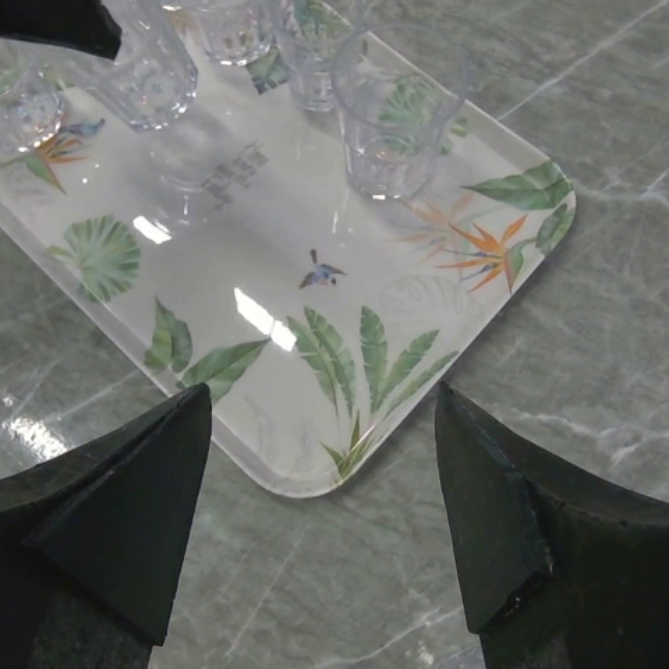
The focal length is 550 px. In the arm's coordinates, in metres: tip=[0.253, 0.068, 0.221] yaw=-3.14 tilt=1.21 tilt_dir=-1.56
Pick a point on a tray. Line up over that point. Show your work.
Tray: at (215, 243)
Going straight down, the gripper lands at: (342, 467)
Gap right in the picture ≈ -0.093 m
Gap up in the picture ≈ 0.157 m
Picture right, in the arm's axes = (cos(yaw), sin(yaw)) = (cos(-3.14), sin(-3.14)) = (-1.000, -0.002)
Picture up, in the arm's axes = (-sin(yaw), cos(yaw)) = (0.002, -1.000)
Move = gap right × picture right + gap up × picture up = -0.093 × (-1.000, -0.002) + 0.157 × (0.002, -1.000) = (0.093, -0.157) m
New position = tip + move = (0.253, 0.068) + (0.093, -0.157) = (0.346, -0.089) m
Distance to move = √(0.093² + (-0.157)²) = 0.182 m
Lined up before the move (within 0.02 m)? 0.182 ≥ 0.02, so no
